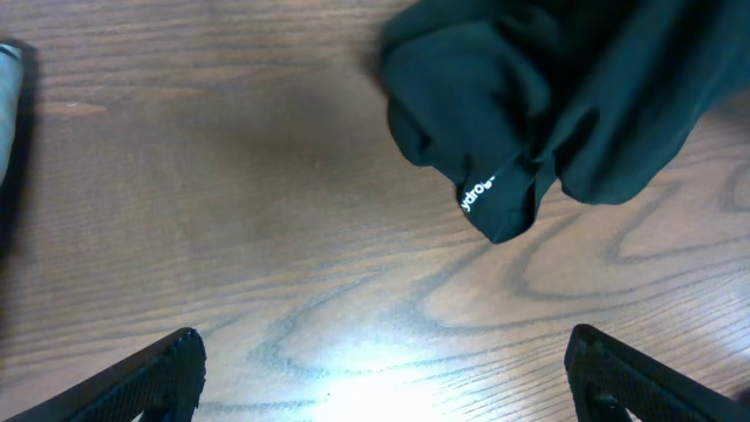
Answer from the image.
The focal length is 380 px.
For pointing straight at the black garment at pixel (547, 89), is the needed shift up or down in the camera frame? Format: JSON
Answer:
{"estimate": "up"}
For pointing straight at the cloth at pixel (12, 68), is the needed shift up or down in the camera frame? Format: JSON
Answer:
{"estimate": "up"}
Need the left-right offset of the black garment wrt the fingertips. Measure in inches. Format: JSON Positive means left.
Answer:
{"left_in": -5.8}
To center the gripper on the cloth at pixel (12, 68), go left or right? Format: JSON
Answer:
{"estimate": "left"}
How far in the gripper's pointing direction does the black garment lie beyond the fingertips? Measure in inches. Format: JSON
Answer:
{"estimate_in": 10.6}
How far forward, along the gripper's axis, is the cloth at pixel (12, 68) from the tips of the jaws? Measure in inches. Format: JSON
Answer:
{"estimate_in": 8.2}
